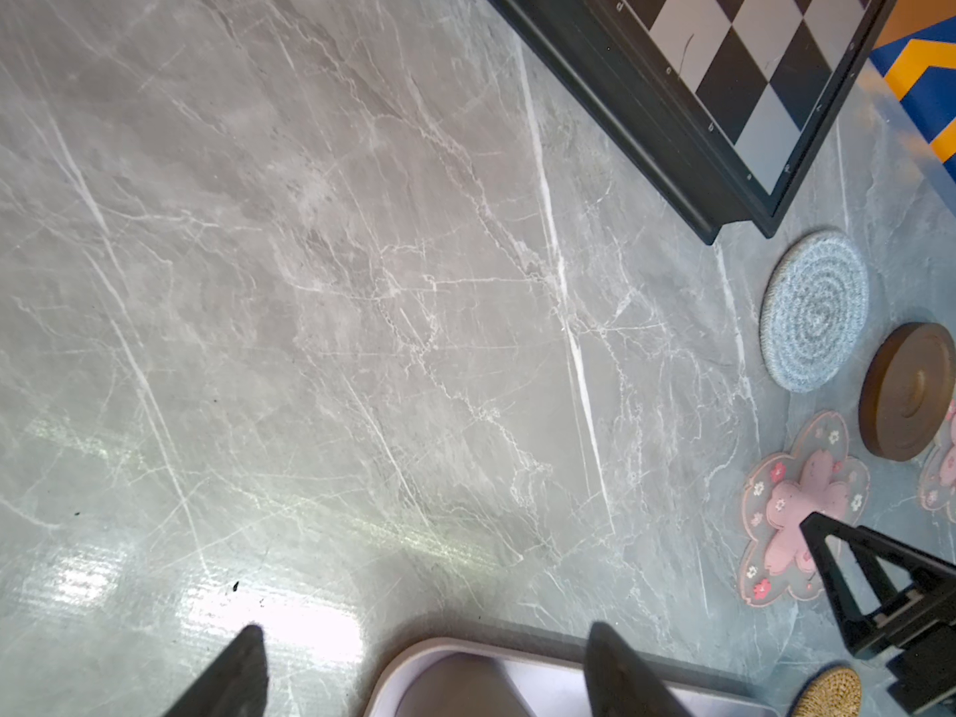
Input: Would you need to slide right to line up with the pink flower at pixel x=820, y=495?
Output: yes
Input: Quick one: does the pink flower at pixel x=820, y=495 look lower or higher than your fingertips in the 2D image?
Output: higher
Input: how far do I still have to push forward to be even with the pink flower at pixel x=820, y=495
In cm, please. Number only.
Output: 22.9
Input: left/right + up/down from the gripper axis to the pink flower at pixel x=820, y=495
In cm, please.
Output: right 31.8, then down 14.5
